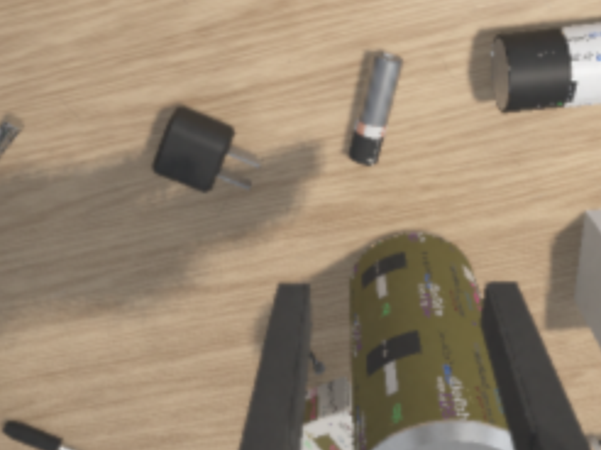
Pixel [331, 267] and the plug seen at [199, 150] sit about four inches from each other.
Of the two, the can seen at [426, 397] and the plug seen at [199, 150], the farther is the plug.
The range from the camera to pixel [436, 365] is nine inches.
